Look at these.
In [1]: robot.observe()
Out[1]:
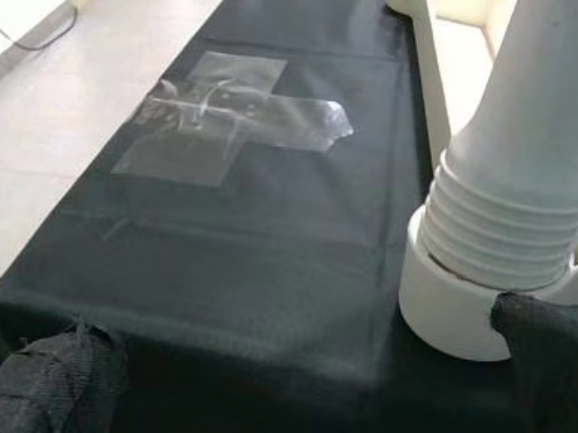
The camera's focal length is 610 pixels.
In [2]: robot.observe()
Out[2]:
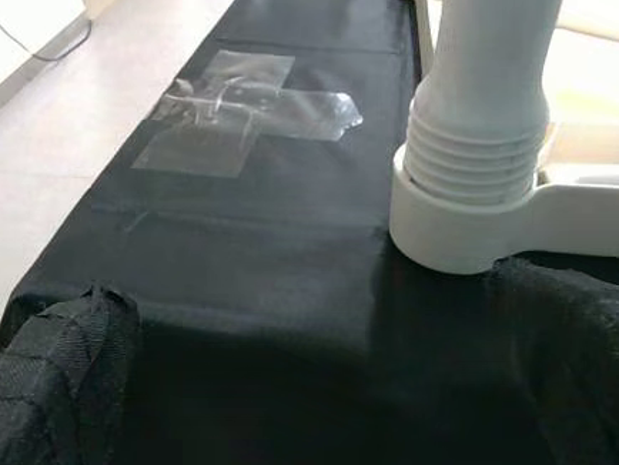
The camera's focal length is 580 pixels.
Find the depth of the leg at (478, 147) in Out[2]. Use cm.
Roughly 19.3 cm
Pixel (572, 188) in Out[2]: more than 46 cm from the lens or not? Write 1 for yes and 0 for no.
0
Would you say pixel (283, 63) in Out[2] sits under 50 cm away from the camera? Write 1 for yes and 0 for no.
1
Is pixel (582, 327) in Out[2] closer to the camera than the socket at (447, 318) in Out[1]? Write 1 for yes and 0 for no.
1
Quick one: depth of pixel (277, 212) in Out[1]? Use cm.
Roughly 24.6 cm
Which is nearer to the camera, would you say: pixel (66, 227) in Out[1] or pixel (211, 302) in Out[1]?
Pixel (211, 302) in Out[1]
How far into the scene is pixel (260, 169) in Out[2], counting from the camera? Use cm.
Roughly 29.4 cm
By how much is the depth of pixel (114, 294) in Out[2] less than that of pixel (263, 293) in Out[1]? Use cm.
11.4 cm
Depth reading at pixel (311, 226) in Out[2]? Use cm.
Roughly 25.8 cm
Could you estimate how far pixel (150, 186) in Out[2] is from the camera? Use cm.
Roughly 28.0 cm
